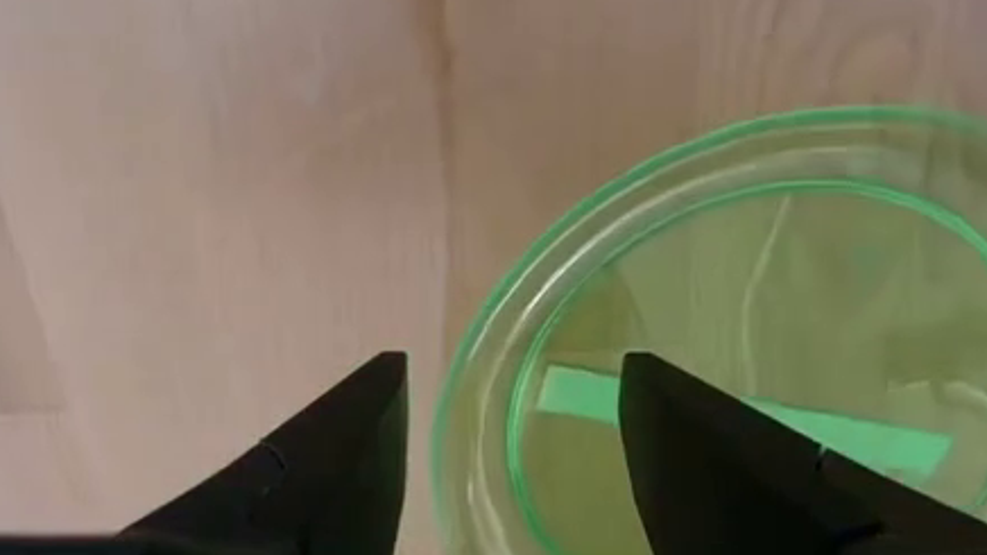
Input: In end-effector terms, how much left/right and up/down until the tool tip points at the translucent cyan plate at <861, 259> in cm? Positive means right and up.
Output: 7.6, 0.4
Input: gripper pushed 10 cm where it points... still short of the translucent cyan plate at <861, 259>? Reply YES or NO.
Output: NO
